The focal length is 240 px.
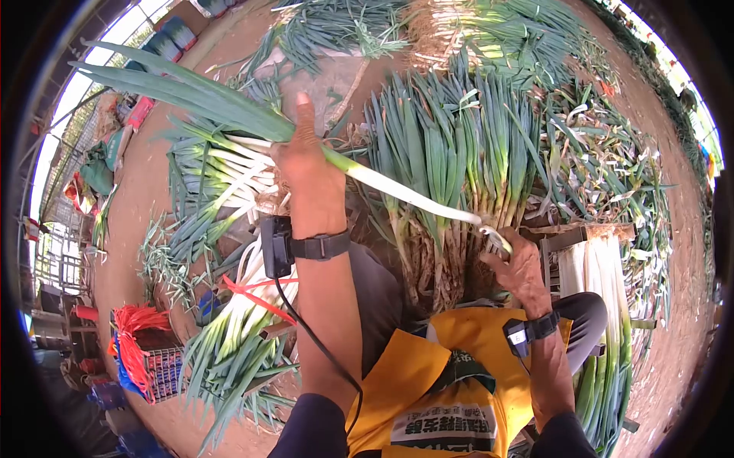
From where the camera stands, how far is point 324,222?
23.2 cm

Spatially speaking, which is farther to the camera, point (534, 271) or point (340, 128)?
point (340, 128)

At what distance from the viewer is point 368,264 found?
322 millimetres

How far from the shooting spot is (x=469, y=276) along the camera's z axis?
0.713m

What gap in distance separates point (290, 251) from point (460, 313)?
0.430 meters

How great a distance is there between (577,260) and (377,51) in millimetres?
1325

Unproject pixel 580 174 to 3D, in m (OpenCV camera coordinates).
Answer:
(0.918, -0.243, 0.700)

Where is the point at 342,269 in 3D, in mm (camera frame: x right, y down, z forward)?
(-30, 43, 251)

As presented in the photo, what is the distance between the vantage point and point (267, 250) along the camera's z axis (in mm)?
237

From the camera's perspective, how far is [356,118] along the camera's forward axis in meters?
0.926

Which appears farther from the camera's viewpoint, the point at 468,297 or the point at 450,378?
the point at 468,297

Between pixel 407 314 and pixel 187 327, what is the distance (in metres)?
1.073

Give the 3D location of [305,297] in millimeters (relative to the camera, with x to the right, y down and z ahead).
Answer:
(-72, 74, 244)

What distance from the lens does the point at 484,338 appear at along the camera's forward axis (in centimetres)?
46.4

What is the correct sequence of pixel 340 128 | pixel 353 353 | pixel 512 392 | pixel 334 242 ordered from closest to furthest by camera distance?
pixel 334 242, pixel 353 353, pixel 512 392, pixel 340 128

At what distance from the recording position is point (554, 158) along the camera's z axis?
29.52 inches

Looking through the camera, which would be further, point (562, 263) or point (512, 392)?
point (562, 263)

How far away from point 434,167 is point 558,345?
559 mm

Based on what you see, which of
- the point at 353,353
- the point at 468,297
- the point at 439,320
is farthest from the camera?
the point at 468,297

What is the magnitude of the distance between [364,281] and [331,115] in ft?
2.861

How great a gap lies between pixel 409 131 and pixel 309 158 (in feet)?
1.968

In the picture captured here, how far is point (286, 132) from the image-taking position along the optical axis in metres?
0.234

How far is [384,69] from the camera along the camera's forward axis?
3.318 feet
